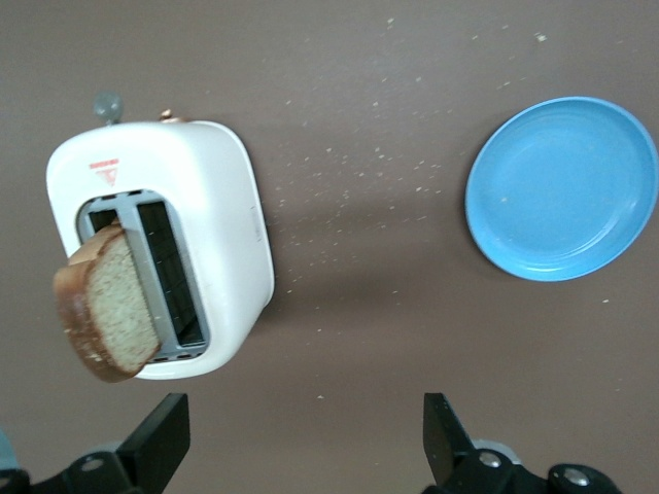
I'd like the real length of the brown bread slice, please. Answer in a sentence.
Physically, the brown bread slice is about 0.103 metres in length.
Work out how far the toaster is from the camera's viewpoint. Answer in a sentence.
The picture puts the toaster at a depth of 0.305 metres.
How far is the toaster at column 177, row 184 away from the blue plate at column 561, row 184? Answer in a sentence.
Between the toaster at column 177, row 184 and the blue plate at column 561, row 184, the distance is 0.396 metres.
